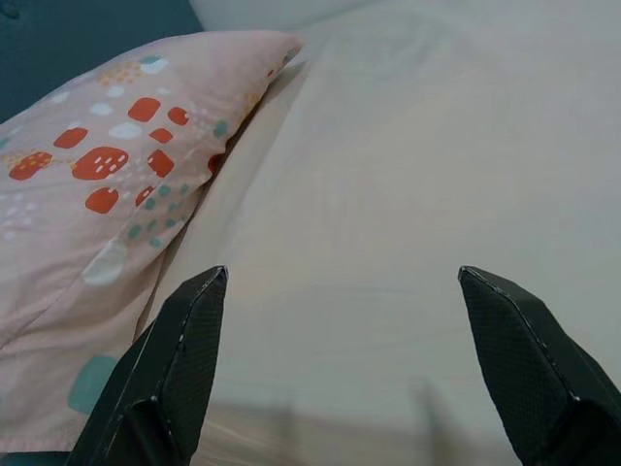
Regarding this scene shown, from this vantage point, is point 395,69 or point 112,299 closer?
point 112,299

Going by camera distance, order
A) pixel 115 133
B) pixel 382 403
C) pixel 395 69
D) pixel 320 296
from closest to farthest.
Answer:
1. pixel 382 403
2. pixel 320 296
3. pixel 115 133
4. pixel 395 69

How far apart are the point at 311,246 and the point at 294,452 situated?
14.8 cm

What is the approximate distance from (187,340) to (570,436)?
7.3 cm

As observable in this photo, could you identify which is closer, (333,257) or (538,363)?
(538,363)

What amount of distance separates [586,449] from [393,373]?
147mm

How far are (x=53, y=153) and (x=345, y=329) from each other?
0.307 metres

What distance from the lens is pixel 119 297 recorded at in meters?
0.323

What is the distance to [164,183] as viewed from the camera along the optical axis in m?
0.379

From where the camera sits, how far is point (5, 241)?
284 mm

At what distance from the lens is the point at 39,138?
0.376m

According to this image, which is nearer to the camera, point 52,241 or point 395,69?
point 52,241

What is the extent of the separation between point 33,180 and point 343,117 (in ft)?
1.094

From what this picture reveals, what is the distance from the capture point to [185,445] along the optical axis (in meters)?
0.077

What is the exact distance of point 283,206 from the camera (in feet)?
1.258

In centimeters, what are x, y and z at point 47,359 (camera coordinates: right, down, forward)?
(-18.3, 9.1, 26.8)

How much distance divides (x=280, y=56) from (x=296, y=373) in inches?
22.00

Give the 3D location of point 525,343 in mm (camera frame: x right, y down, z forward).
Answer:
(44, 24, 79)

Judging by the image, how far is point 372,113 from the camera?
472mm

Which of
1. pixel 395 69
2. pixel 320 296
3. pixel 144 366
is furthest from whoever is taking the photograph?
pixel 395 69

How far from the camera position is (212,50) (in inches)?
20.73

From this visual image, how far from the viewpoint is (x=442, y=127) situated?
1.262ft

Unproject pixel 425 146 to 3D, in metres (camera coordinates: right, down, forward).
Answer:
(0.108, -0.078, 0.370)
